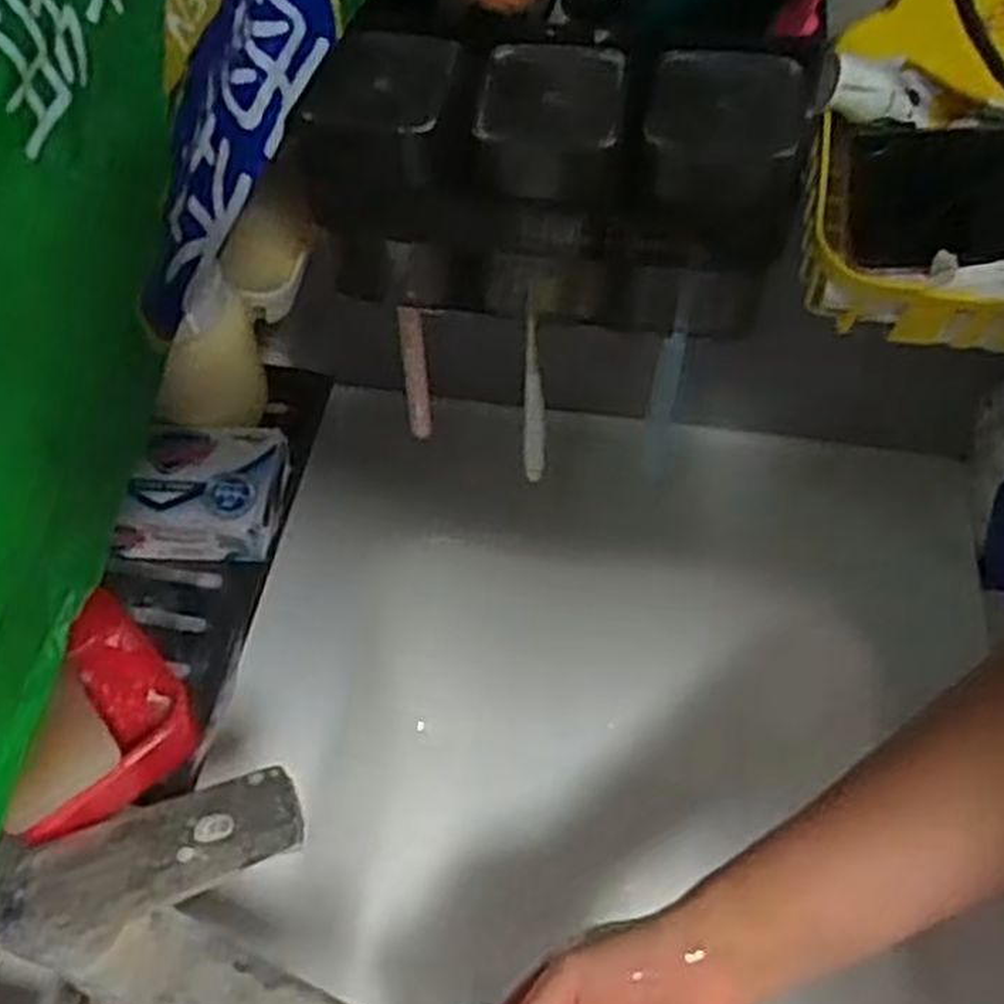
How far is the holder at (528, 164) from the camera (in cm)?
46.9
